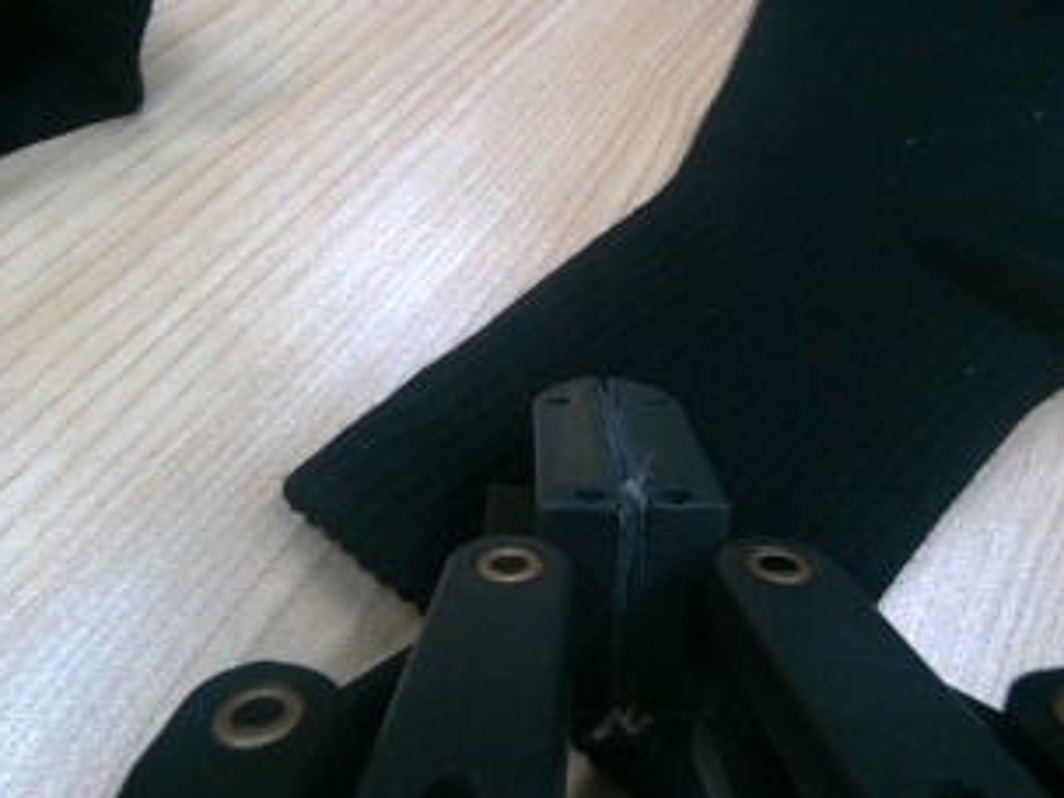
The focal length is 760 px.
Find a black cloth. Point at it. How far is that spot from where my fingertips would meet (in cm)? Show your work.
Where the fingertips would meet: pixel (593, 471), depth ≈ 11.4 cm
Black cloth: pixel (852, 288), depth ≈ 14.2 cm
Forward = object depth - fingertip depth = 14.2 - 11.4 = 2.8 cm
Right of the fingertips ≈ 5.1 cm
Down from the fingertips ≈ -3.2 cm
Distance = √(forward² + right² + down²) = √(2.8² + 5.1² + (-3.2)²) = 6.6 cm
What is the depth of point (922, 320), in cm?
13.9
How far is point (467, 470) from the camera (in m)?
0.099
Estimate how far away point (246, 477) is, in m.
0.115
